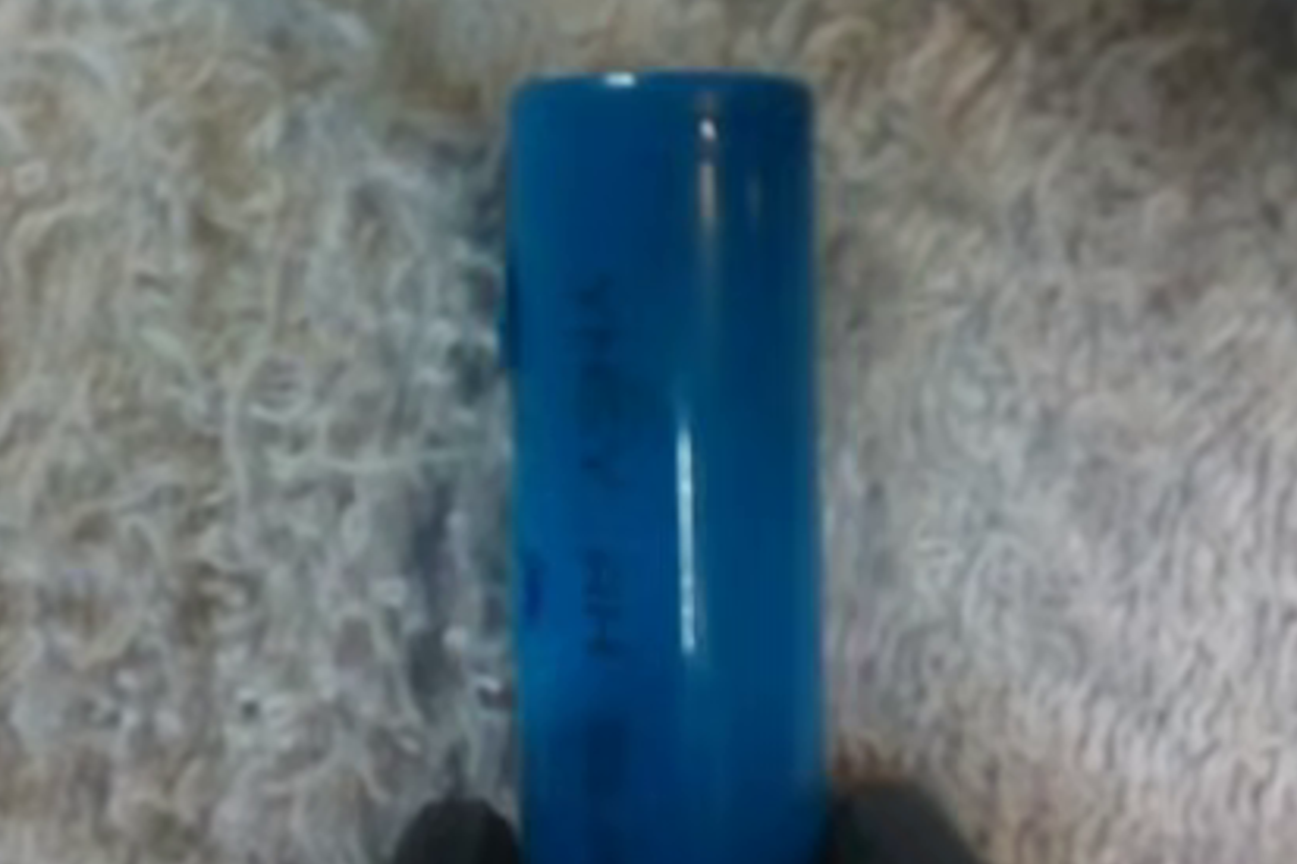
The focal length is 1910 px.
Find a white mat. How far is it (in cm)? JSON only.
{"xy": [1185, 504], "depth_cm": 12.1}
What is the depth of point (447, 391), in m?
0.120
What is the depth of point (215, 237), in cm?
11.9
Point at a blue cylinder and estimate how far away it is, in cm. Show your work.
Location: (667, 573)
Endpoints: (514, 575), (819, 569)
Size in the image = √((819 − 514)² + (575 − 569)²) = 305 px
Actual size ≈ 1.5 cm
Depth = focal length × actual size ÷ size in the image = 1910 × 1.5 ÷ 305 = 9.4 cm
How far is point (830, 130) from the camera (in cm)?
12.0
